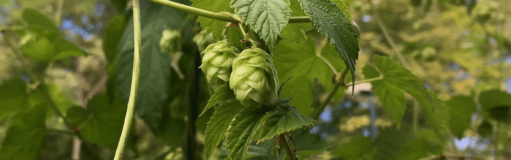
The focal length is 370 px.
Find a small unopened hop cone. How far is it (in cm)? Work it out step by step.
Position in the image: (254, 79)
Edges: (248, 48), (260, 107)
Apparent size = √((260 - 248)² + (107 - 48)²) = 60 px
Actual size ≈ 3.4 cm
Distance from the camera = focal length × actual size / apparent size = 370 × 3.4 / 60 = 21.0 cm
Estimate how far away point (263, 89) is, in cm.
20.7
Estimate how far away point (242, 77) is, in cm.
20.4
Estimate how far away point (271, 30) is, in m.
0.20
